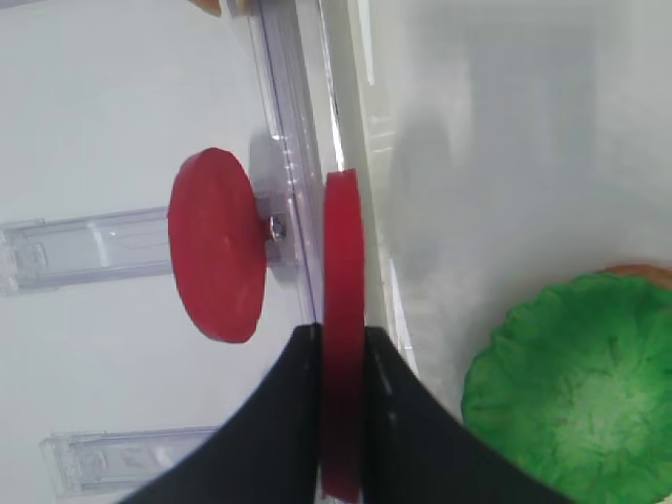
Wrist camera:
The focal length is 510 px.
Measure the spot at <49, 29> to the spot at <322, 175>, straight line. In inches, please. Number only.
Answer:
5.8
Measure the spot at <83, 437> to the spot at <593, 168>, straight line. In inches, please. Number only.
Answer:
12.1
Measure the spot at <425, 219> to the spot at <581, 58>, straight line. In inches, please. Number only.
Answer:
3.7
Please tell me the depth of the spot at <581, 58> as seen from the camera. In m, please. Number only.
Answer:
0.218
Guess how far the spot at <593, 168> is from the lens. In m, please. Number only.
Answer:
0.229
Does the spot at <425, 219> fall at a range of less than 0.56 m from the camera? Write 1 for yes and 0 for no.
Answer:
1
